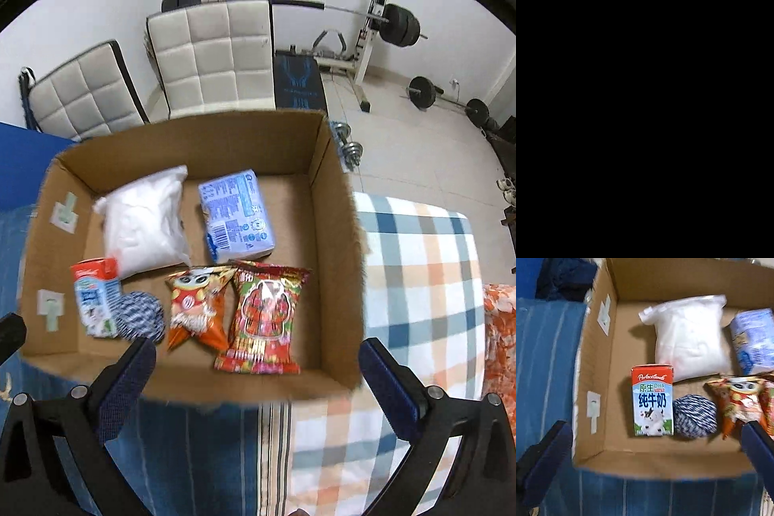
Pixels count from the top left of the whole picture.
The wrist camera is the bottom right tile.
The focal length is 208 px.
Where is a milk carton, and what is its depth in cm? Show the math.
Location: (653, 402)
Edge pixels: (651, 363), (653, 436)
Span in pixels = √((653 - 651)² + (436 - 363)²) = 73 px
Physical span ≈ 9.9 cm
Depth = focal length · physical span / span in pixels = 208 · 9.9 / 73 = 28.2 cm
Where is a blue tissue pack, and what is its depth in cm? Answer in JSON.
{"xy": [758, 341], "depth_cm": 29.4}
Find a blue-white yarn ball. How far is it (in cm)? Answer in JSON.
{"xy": [695, 416], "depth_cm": 26.1}
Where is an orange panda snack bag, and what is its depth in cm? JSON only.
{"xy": [736, 399], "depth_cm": 26.8}
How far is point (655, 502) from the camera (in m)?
0.27
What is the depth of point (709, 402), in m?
0.28
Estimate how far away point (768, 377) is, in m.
0.29
